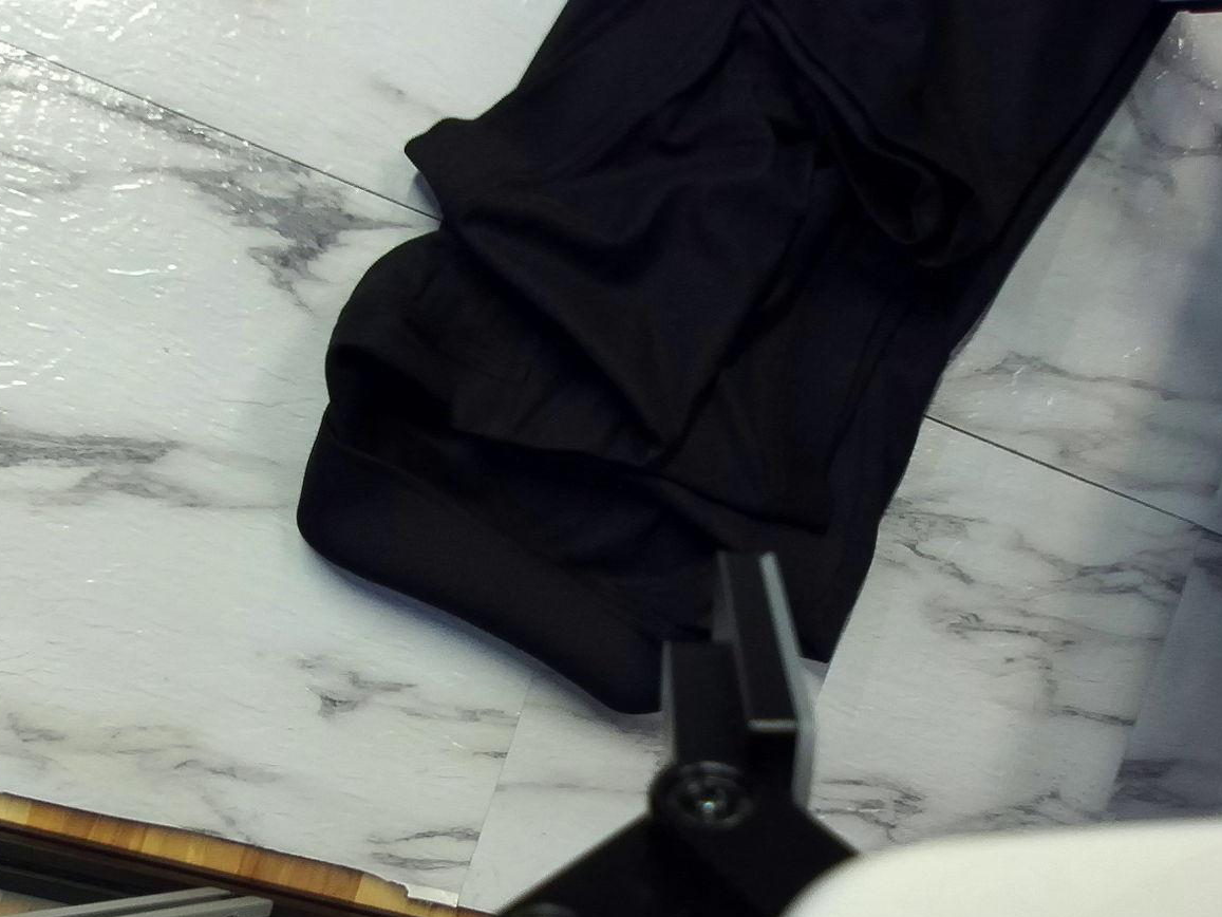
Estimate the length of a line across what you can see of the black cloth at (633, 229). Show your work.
Physical span ≈ 24.1 cm
Edges: (433, 128), (936, 381)
Apparent span = √((936 - 433)² + (381 - 128)²) = 563 px
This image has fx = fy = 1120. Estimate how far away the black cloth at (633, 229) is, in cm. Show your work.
Depth = focal length × physical span / apparent span = 1120 × 24.1 / 563 = 47.9 cm
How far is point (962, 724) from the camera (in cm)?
54.5
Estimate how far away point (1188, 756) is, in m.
0.582
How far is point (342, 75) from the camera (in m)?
0.438
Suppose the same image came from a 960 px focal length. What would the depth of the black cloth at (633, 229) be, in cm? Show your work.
Depth = focal length × physical span / apparent span = 960 × 24.1 / 563 = 41.1 cm
